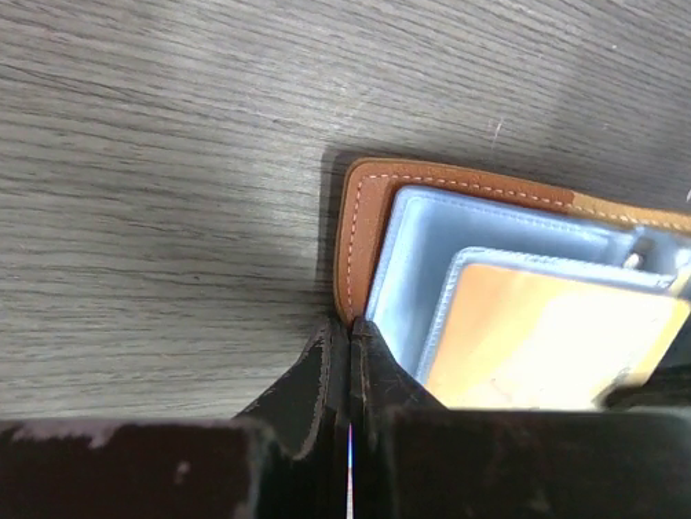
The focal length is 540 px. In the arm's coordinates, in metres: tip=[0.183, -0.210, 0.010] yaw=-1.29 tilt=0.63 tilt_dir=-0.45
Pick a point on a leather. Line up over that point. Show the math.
Leather: at (375, 179)
Spot straight below the gripper: (340, 324)
Offset right in the picture ≈ 0.007 m
Offset up in the picture ≈ 0.043 m
Picture right, in the arm's axes = (cos(yaw), sin(yaw)) = (cos(-1.29), sin(-1.29)) = (0.277, -0.961)
Picture up, in the arm's axes = (-sin(yaw), cos(yaw)) = (0.961, 0.277)
Move = offset right × picture right + offset up × picture up = 0.007 × (0.277, -0.961) + 0.043 × (0.961, 0.277) = (0.043, 0.005) m
New position = tip + move = (0.183, -0.210) + (0.043, 0.005) = (0.226, -0.205) m
Length of the move = √(0.043² + 0.005²) = 0.043 m
Lined up before moving (within 0.02 m)? 0.043 ≥ 0.02, so no
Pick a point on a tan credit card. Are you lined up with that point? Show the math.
Tan credit card: at (530, 339)
Spot straight below the gripper: (340, 324)
Offset right in the picture ≈ 0.038 m
Offset up in the picture ≈ 0.003 m
Picture right, in the arm's axes = (cos(yaw), sin(yaw)) = (cos(-1.29), sin(-1.29)) = (0.277, -0.961)
Picture up, in the arm's axes = (-sin(yaw), cos(yaw)) = (0.961, 0.277)
Move = offset right × picture right + offset up × picture up = 0.038 × (0.277, -0.961) + 0.003 × (0.961, 0.277) = (0.013, -0.036) m
New position = tip + move = (0.183, -0.210) + (0.013, -0.036) = (0.196, -0.246) m
Length of the move = √(0.013² + (-0.036)²) = 0.038 m
Lined up (within 0.02 m)? 0.038 ≥ 0.02, so no
